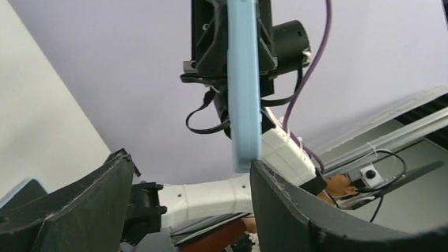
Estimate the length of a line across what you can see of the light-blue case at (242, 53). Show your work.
Physical span ≈ 1.5 cm
Opposite edges: (228, 54), (257, 52)
Span in the image = √((257 - 228)² + (54 - 52)²) = 29 px
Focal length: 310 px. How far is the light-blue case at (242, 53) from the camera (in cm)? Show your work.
Distance from the camera = focal length × physical span / span in the image = 310 × 1.5 / 29 = 16.0 cm
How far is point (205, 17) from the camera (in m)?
0.267
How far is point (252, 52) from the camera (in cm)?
15.7
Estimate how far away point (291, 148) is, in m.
0.479
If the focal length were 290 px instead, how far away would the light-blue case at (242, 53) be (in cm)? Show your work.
Distance from the camera = focal length × physical span / span in the image = 290 × 1.5 / 29 = 15.0 cm
